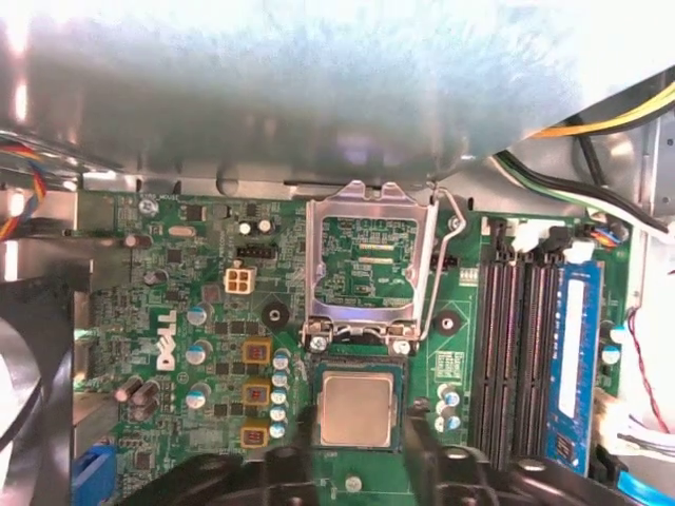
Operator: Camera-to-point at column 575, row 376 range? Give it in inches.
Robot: 6.3 inches
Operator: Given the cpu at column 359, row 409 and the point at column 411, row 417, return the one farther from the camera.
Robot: The cpu at column 359, row 409
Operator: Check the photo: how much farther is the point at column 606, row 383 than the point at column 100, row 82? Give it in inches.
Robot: 4.6 inches
